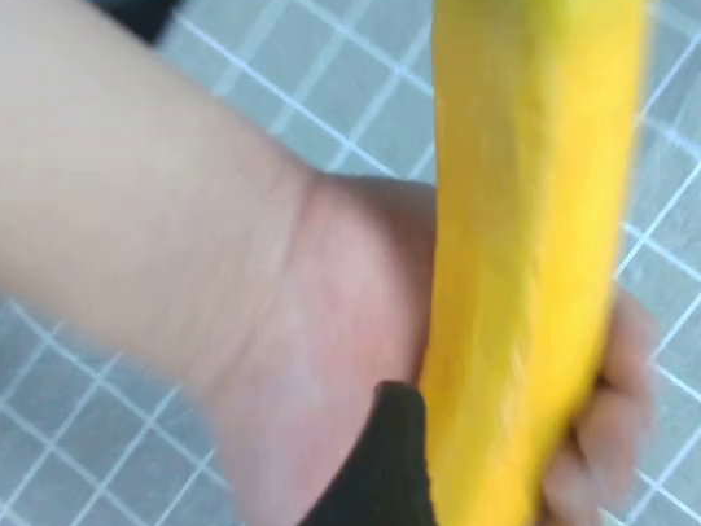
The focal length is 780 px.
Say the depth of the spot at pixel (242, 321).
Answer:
~17 cm
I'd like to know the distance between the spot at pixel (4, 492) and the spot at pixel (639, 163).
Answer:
~41 cm
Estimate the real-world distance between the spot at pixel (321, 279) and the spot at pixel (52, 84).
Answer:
~6 cm
